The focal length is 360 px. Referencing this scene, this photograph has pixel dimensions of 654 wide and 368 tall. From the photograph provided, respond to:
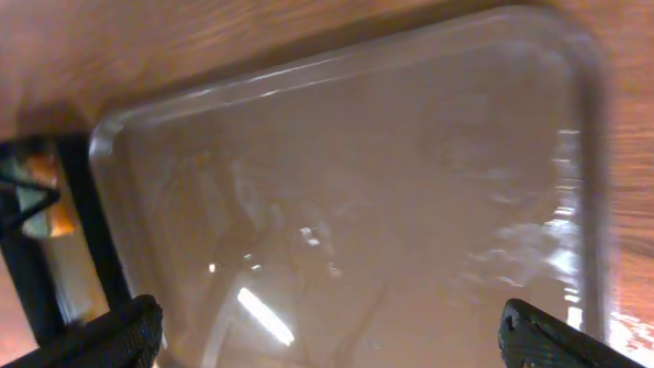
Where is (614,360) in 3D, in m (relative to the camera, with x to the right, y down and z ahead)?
(0.051, 0.031, 0.062)

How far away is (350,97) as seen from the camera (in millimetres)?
238

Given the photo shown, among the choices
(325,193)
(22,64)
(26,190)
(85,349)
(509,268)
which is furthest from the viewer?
(22,64)

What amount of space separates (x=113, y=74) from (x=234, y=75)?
145 mm

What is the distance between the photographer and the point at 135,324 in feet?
0.27

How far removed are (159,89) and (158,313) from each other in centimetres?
26.7

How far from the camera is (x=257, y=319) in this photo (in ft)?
1.07

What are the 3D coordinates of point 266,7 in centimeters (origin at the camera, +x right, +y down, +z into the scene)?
(-4.3, -12.5, 25.1)

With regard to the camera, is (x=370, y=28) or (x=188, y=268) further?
(x=188, y=268)

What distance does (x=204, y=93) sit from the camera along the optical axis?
29.2cm

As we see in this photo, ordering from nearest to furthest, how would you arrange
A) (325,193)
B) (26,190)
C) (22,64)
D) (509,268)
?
(509,268) < (325,193) < (26,190) < (22,64)

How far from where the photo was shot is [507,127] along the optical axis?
0.20 metres

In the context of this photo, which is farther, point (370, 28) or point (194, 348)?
point (194, 348)

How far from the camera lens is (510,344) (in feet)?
0.29

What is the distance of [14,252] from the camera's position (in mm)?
473

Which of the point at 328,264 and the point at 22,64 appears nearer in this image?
the point at 328,264

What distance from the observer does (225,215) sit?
31.4 centimetres

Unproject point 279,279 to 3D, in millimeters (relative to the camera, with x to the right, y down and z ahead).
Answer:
(-40, 81, 303)

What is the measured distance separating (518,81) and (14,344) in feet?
2.68

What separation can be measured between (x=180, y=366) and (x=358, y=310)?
0.825 ft

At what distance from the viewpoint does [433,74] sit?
0.21 meters

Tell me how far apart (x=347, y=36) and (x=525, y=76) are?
10.8 cm

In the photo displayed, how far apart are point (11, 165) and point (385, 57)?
1.214 ft
